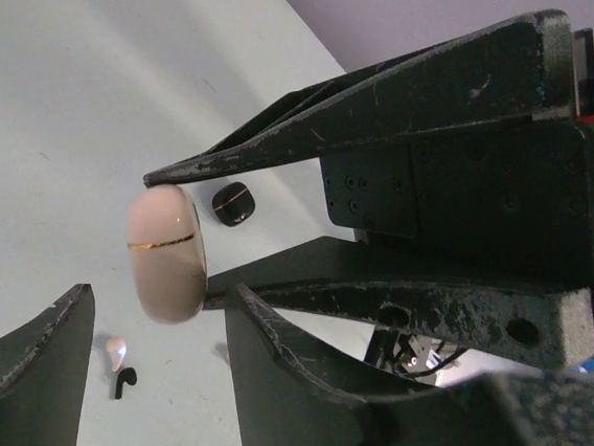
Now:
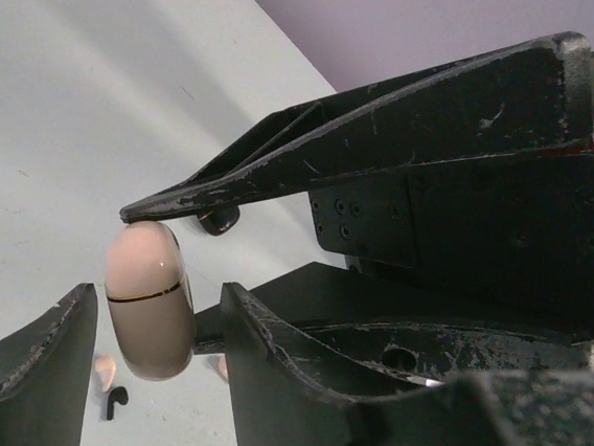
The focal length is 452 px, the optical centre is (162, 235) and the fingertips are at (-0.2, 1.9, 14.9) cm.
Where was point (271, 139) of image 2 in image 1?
[285, 114]
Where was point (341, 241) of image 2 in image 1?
[350, 215]
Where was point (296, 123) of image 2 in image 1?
[309, 99]
